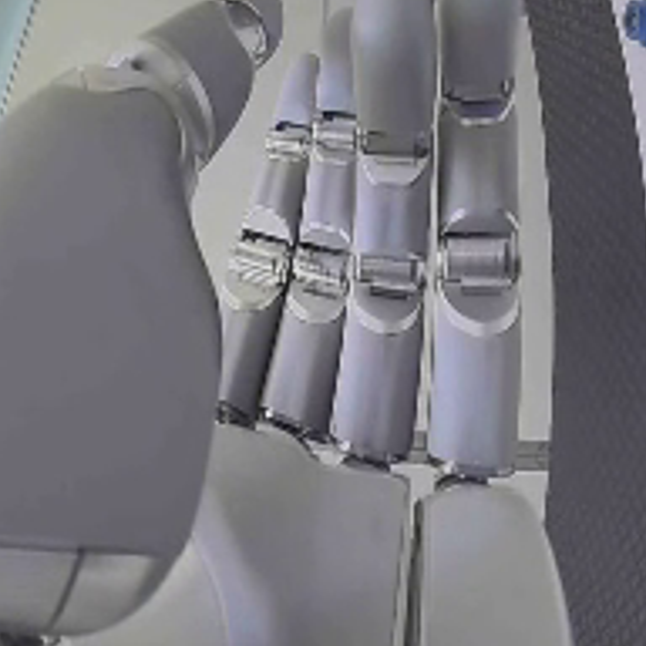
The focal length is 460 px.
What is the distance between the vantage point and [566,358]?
356 mm

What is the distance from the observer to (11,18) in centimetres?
109.0

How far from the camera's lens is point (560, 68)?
1.106ft

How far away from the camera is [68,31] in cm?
99.9

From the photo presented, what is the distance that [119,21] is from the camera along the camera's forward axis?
1.00m
